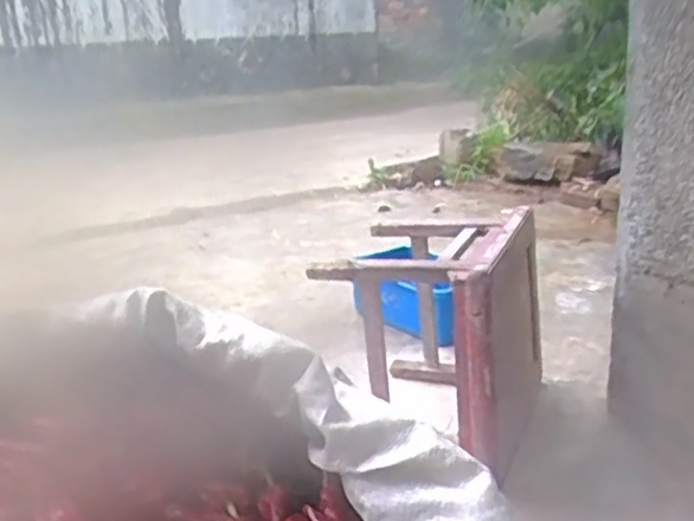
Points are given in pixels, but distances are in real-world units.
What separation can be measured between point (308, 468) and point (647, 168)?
85.7 cm

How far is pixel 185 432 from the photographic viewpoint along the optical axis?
548mm

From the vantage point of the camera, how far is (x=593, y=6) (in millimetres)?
1765

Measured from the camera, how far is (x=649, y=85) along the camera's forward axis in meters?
1.083

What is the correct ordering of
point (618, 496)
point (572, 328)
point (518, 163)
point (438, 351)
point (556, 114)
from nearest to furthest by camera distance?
point (618, 496) < point (438, 351) < point (572, 328) < point (556, 114) < point (518, 163)

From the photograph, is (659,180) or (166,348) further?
(659,180)

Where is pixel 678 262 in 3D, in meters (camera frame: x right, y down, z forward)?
(0.535, 0.003, 1.188)

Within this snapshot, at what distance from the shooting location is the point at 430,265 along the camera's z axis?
116.8 cm

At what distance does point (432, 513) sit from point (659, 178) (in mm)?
862

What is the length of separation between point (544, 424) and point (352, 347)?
52.9 cm

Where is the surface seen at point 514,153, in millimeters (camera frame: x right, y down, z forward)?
(602, -385, 2641)

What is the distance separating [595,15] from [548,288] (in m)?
0.714

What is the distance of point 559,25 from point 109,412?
1782 millimetres

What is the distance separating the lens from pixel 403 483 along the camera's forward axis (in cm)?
49.5

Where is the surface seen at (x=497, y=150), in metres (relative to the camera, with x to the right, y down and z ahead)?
(0.550, -0.399, 2.679)

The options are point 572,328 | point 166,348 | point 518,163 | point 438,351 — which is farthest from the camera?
point 518,163

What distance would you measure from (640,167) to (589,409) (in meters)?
0.516

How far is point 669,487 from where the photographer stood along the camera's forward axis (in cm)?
125.2

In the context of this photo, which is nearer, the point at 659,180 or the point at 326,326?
the point at 659,180

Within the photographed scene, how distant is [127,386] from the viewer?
0.545 meters

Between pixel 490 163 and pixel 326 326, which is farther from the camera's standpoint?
pixel 490 163

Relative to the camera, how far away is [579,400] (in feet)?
4.784

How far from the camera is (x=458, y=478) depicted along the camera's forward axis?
49.0cm
